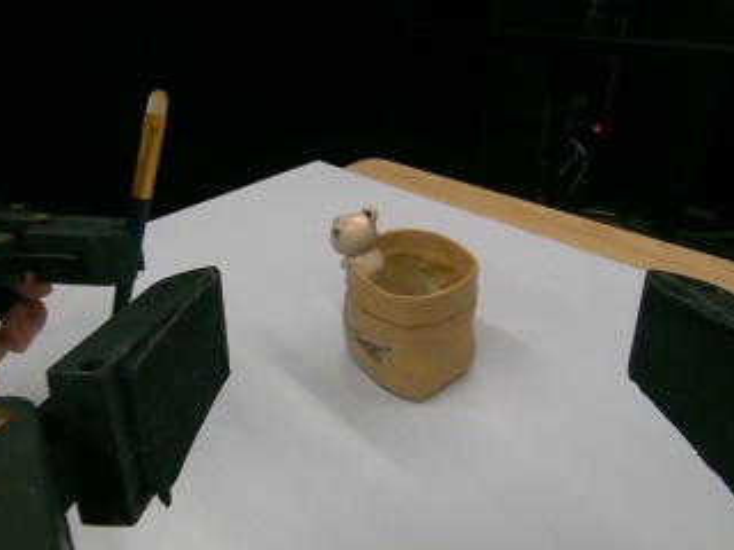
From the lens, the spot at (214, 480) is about twenty-six centimetres away.
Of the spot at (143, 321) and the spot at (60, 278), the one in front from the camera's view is the spot at (143, 321).
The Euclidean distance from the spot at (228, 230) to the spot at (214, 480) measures thirty centimetres.
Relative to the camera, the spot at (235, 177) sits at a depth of one hundred thirty-eight centimetres.
